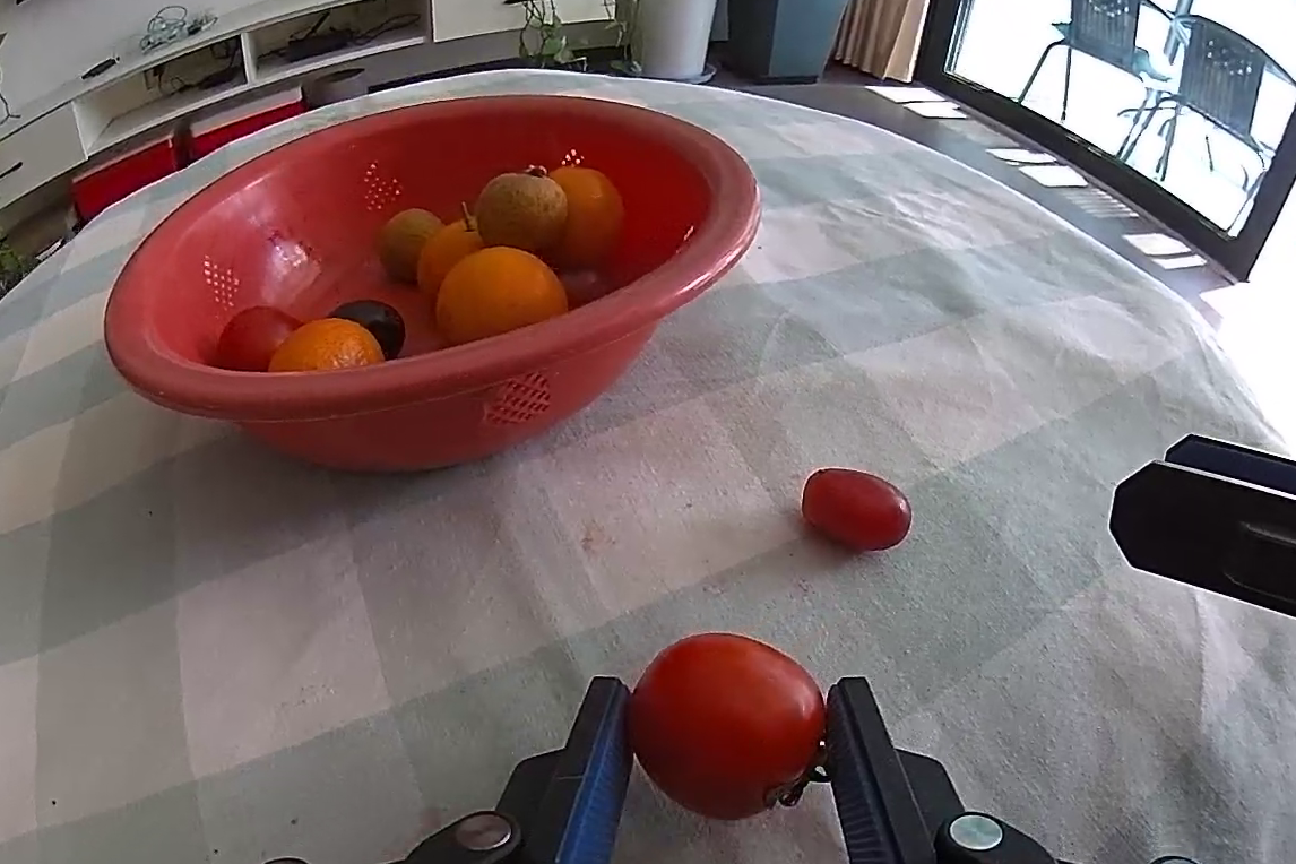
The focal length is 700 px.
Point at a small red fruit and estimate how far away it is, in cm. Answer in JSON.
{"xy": [858, 509], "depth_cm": 16.9}
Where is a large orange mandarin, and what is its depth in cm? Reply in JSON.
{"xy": [594, 202], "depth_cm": 21.0}
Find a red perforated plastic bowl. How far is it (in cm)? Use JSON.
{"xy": [286, 233], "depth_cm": 20.3}
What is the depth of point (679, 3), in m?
1.588
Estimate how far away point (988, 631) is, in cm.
16.5
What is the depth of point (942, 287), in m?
0.267
